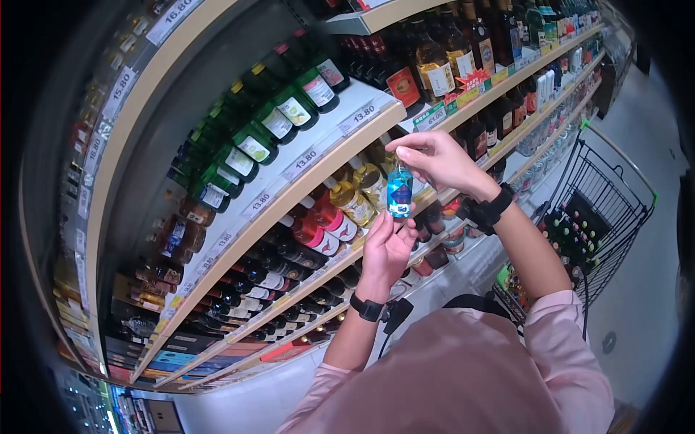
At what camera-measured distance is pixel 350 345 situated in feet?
1.259

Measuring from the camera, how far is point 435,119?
48.6 centimetres

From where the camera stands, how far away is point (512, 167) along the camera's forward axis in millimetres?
998

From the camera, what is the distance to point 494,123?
64.1 centimetres

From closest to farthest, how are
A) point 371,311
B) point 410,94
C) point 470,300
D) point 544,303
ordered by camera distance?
point 544,303 < point 371,311 < point 410,94 < point 470,300

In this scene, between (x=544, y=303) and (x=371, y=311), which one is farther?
(x=371, y=311)

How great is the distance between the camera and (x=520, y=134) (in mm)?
692

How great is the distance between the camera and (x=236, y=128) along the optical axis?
0.454 m

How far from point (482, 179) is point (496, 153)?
2.095 feet

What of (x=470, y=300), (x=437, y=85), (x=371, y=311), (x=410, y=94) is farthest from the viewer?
(x=470, y=300)

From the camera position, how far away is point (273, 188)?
17.40 inches

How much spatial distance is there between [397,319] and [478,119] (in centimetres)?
64.4

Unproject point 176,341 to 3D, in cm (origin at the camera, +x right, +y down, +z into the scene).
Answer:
(-98.5, 62.7, 79.6)

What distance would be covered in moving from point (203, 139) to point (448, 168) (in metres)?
0.578

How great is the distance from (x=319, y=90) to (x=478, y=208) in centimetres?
42.7

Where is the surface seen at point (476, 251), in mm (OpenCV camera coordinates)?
(811, 166, 1359)

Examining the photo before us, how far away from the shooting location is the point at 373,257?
0.354 m

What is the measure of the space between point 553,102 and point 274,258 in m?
1.392

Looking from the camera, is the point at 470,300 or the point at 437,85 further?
the point at 470,300

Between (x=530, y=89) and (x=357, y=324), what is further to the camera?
(x=530, y=89)

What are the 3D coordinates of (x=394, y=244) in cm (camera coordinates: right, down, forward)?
(6.7, 3.0, 39.6)

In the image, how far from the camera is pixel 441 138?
0.272 metres

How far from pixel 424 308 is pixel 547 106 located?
1498 millimetres
